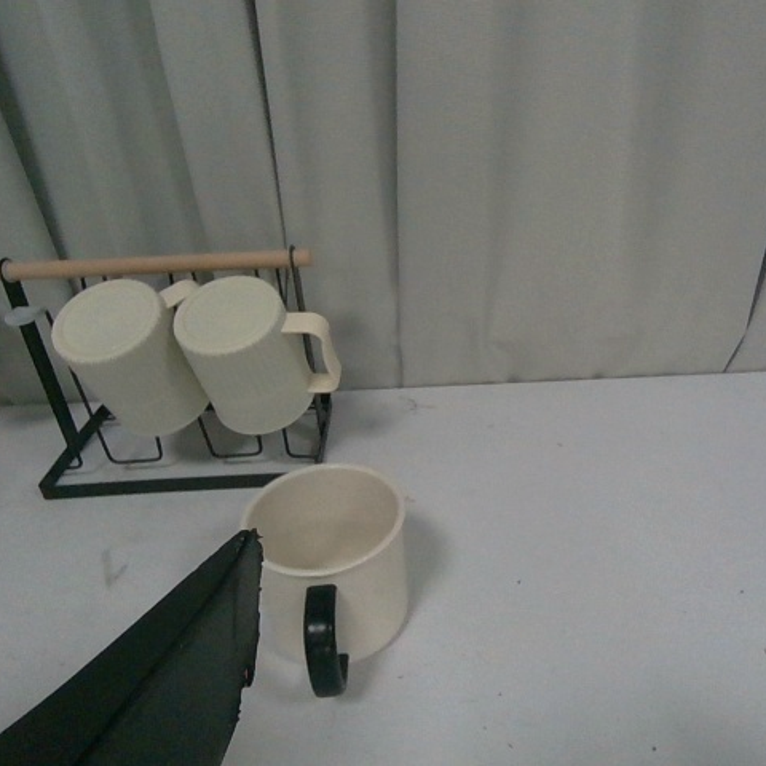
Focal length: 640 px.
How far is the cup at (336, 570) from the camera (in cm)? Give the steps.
Real size ≈ 12.0 cm
Edge pixels: (312, 466), (357, 659)
Size in the image = √((357 - 312)² + (659 - 466)²) = 198 px
Depth = focal length · real size / size in the image = 640 · 12.0 / 198 = 38.8 cm
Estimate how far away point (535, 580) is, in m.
0.438
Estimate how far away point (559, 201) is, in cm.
53.8
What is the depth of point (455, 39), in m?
0.453
